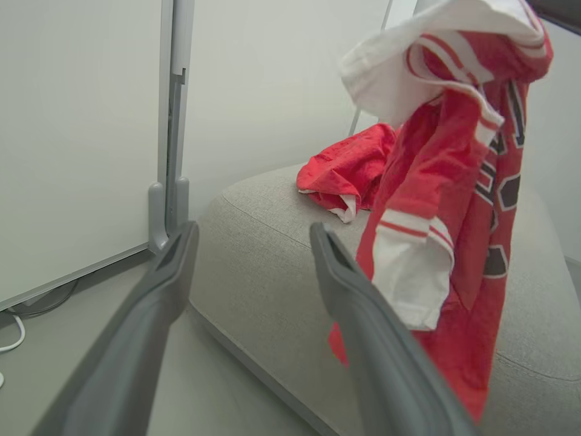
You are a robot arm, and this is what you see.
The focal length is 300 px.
Between the seat at x=264, y=241 and the point at x=564, y=367, the distance is 0.346m.
The seat at x=264, y=241 has a depth from the camera of 0.422m.
In the depth comparison of the point at x=551, y=341 and the metal post at x=172, y=121, the closer one is the point at x=551, y=341.
The distance from the camera to the point at x=29, y=72 is 0.393m.
Along the camera's viewing axis, the point at x=66, y=193 is 0.514m out.
